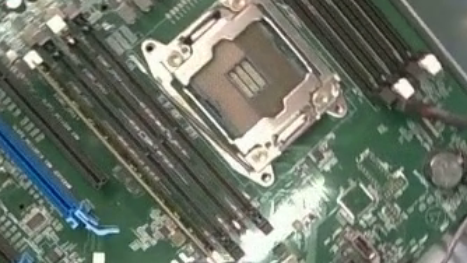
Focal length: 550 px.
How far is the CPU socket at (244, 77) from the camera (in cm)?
29.8
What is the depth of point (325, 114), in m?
0.31
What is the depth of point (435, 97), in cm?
31.3
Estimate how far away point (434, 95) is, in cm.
31.2
